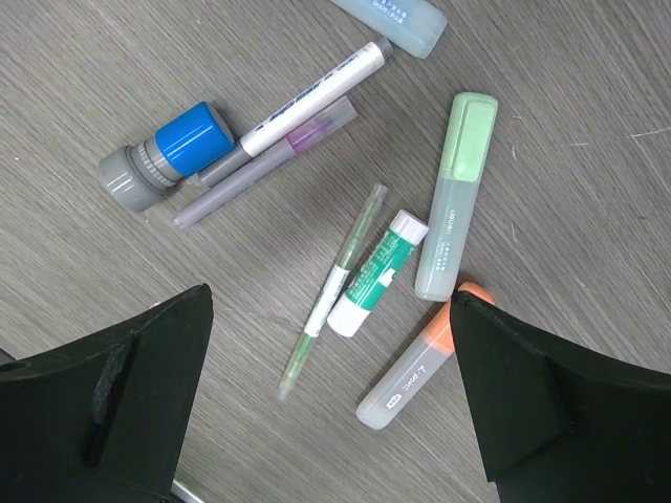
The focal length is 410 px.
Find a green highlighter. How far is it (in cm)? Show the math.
Position in the image: (474, 110)
Edge pixels: (432, 300), (478, 94)
Size in the image = sqrt((478 - 432)^2 + (300 - 94)^2) = 211 px
True size: about 11.7 cm
Distance = focal length * true size / size in the image = 410 * 11.7 / 211 = 22.7 cm
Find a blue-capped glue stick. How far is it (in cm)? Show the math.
Position in the image: (141, 173)
Edge pixels: (110, 192), (223, 122)
Size in the image = sqrt((223 - 110)^2 + (192 - 122)^2) = 133 px
True size: about 6.6 cm
Distance = focal length * true size / size in the image = 410 * 6.6 / 133 = 20.3 cm
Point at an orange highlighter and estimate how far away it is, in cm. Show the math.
Position in the image: (432, 348)
Edge pixels: (401, 356), (428, 380)
Size in the image = sqrt((428 - 401)^2 + (380 - 356)^2) = 36 px
True size: about 2.2 cm
Distance = focal length * true size / size in the image = 410 * 2.2 / 36 = 25.1 cm
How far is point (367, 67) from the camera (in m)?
0.21
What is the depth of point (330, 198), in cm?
23.8
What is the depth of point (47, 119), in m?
0.22
